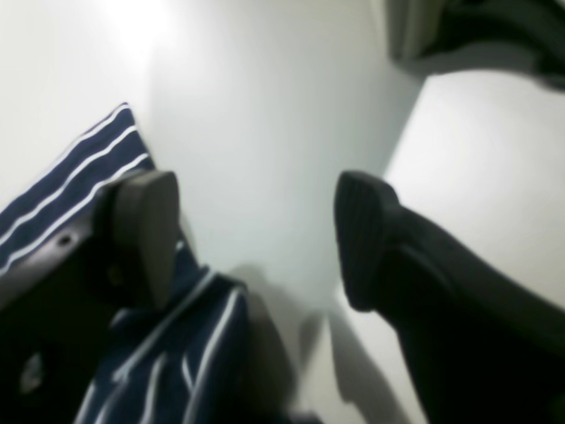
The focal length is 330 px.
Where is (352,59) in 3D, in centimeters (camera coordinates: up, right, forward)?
(9.8, 4.5, 21.8)

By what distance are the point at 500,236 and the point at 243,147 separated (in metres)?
0.150

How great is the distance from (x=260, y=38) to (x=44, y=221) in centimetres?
22.0

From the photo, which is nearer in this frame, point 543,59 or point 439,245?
point 439,245

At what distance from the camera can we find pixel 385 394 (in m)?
0.155

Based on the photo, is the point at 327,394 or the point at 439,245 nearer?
the point at 439,245

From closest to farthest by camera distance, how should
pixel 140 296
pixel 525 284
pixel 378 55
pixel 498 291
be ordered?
pixel 498 291 → pixel 140 296 → pixel 525 284 → pixel 378 55

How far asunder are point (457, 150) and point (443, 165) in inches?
0.42

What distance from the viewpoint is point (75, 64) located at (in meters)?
0.298

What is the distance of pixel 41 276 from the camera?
6.0cm

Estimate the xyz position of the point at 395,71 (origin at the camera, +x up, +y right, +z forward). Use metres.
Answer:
(0.085, 0.068, 0.207)

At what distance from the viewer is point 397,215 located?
0.267ft

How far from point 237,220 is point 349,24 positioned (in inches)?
6.01

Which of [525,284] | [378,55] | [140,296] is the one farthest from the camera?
[378,55]

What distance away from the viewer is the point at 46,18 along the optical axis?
341 millimetres

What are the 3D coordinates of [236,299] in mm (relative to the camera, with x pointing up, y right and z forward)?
(-48, -26, 180)

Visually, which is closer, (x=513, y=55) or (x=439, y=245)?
(x=439, y=245)

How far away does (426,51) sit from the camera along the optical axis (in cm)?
19.9

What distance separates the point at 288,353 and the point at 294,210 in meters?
0.078

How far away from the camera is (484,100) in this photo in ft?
0.614

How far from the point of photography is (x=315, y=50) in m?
0.228

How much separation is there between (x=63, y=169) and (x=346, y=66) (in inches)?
9.12

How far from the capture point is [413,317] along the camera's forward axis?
74 mm
